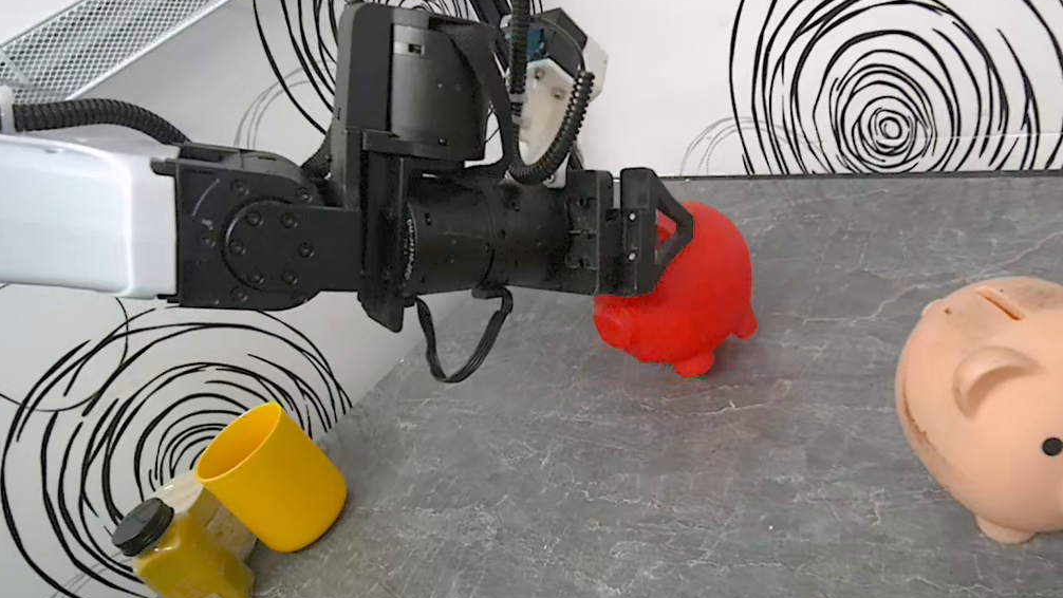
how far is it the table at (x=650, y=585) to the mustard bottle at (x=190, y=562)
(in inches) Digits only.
14.2
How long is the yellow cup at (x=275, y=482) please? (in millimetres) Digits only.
115
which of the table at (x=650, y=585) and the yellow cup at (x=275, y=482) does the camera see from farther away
yellow cup
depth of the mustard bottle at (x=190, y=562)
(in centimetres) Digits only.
54.0
